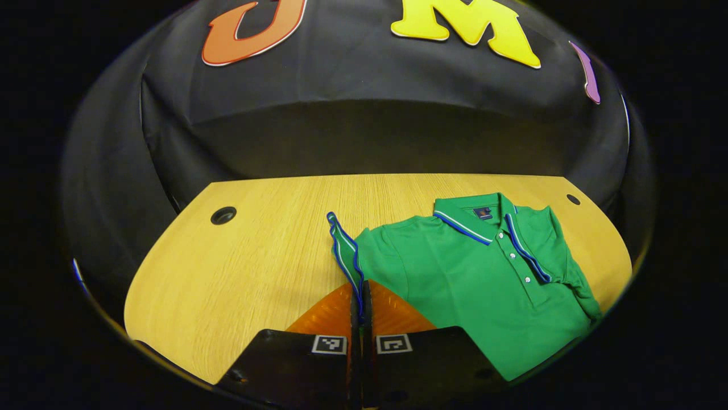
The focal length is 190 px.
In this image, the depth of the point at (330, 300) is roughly 10.1 centimeters.
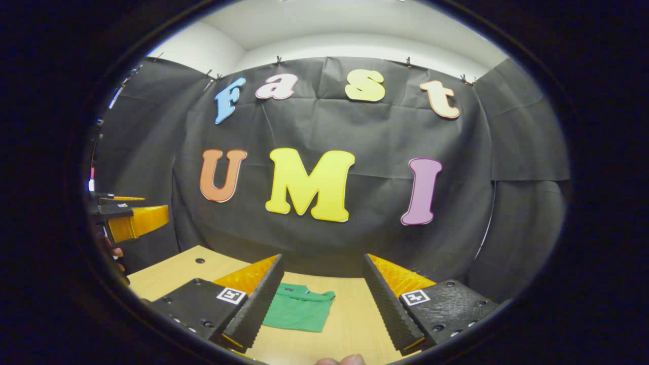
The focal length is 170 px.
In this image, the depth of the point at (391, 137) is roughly 62.8 centimeters.
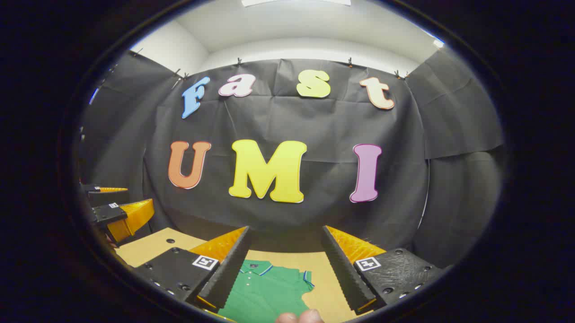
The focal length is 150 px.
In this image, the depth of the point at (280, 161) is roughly 63.5 centimeters.
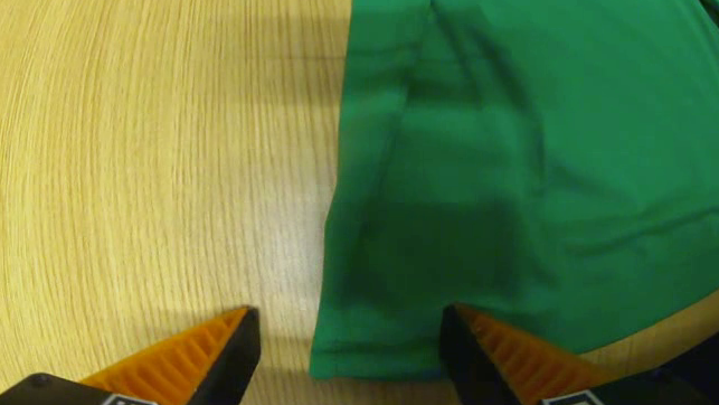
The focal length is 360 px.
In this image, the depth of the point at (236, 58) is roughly 14.7 centimeters.
